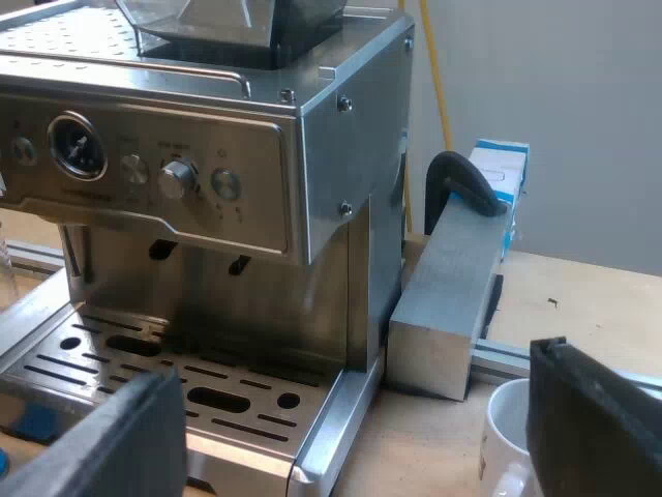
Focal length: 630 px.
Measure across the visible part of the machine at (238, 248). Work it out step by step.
Actual span ≈ 32.1 cm
Endpoints: (64, 248), (400, 248)
Apparent span = 400 - 64 = 336 px
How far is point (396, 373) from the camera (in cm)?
61.1
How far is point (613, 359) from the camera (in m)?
0.660
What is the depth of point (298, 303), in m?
0.552
